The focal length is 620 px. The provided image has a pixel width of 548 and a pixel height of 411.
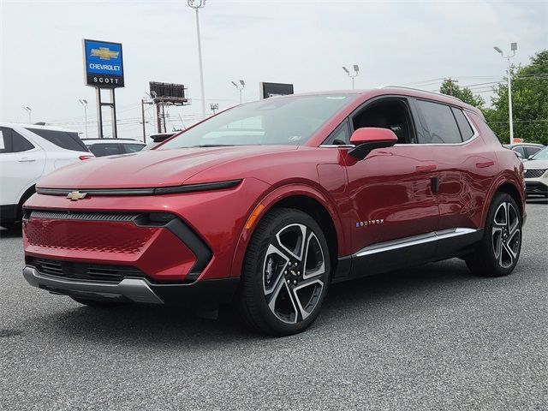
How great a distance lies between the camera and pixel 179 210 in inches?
127

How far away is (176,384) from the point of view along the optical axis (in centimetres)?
292

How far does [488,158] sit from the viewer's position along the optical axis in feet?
18.2

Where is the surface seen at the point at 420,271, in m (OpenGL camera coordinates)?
(1.42, -0.64, -6.04)

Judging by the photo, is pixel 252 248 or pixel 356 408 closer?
pixel 356 408

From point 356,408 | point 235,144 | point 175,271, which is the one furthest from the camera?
point 235,144

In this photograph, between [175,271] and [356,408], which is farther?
[175,271]

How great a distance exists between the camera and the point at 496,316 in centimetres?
415

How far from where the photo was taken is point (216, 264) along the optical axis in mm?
3316

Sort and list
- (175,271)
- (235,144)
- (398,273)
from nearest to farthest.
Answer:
(175,271)
(235,144)
(398,273)

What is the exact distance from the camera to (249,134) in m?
4.45

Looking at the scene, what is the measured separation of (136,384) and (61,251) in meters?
1.00

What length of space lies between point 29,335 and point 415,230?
2.74m

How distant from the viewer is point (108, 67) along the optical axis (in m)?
29.5

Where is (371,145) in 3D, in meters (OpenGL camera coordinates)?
(0.65, 0.40, -4.19)

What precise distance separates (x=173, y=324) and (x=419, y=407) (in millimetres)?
1842

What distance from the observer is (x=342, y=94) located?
4.64 meters

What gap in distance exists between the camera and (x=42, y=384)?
2.94m

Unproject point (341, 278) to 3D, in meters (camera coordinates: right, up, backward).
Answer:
(0.44, -0.48, -4.09)

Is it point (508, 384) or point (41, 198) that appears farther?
point (41, 198)

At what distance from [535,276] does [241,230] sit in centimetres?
340

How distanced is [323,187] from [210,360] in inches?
50.6

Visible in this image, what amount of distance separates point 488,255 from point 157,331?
3.09 meters
